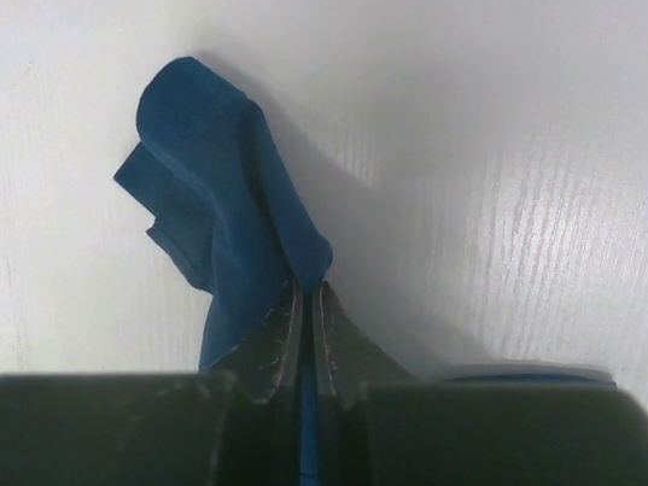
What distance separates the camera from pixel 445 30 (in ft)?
0.487

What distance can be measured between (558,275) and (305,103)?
10.4cm

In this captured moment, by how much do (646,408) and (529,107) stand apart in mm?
110

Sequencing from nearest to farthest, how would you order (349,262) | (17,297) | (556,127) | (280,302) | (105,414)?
(105,414)
(280,302)
(556,127)
(349,262)
(17,297)

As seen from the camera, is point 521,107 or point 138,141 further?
point 138,141

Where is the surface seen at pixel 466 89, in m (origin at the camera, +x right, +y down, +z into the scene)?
(0.045, -0.049, 0.151)

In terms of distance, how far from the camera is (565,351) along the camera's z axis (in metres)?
0.165

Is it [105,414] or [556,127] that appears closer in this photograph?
[105,414]

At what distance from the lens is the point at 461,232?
163 millimetres

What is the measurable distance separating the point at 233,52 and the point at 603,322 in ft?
0.518

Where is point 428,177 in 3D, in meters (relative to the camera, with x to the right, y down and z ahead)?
(0.036, -0.022, 0.161)

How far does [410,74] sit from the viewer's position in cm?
15.4

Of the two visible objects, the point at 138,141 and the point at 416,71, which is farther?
the point at 138,141

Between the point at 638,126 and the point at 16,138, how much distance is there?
235mm

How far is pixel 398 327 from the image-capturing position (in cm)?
17.7

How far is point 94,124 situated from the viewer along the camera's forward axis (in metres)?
0.188

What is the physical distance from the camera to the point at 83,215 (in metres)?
0.200

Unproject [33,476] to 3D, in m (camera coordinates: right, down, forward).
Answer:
(-0.019, 0.015, 0.030)

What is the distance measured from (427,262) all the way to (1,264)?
19.8 centimetres

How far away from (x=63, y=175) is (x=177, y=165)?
0.082 m

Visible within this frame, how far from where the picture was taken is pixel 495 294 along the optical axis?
166 millimetres

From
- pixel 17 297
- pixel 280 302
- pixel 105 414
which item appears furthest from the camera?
pixel 17 297

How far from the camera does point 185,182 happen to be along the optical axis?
160mm
